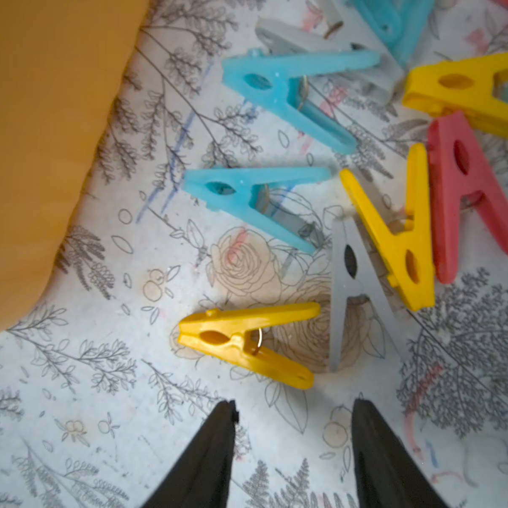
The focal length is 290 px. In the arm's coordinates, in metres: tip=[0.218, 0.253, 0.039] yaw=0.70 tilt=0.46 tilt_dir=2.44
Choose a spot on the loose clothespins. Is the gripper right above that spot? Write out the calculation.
Loose clothespins: pixel (442, 210)
Where the gripper would land: (298, 390)
Error right in the image: about 0.050 m
Error up in the image: about 0.066 m
Image right, in the arm's axes = (cos(yaw), sin(yaw)) = (cos(0.70), sin(0.70)) = (0.765, 0.644)
Image up, in the arm's axes = (-sin(yaw), cos(yaw)) = (-0.644, 0.765)
Move = error right * image right + error up * image up = 0.050 * (0.765, 0.644) + 0.066 * (-0.644, 0.765) = (-0.004, 0.083) m
Target = tip + move = (0.218, 0.253) + (-0.004, 0.083) = (0.214, 0.336) m
Length of the move = sqrt((-0.004)^2 + 0.083^2) = 0.083 m
Lined up (within 0.02 m)? 0.083 >= 0.02, so no
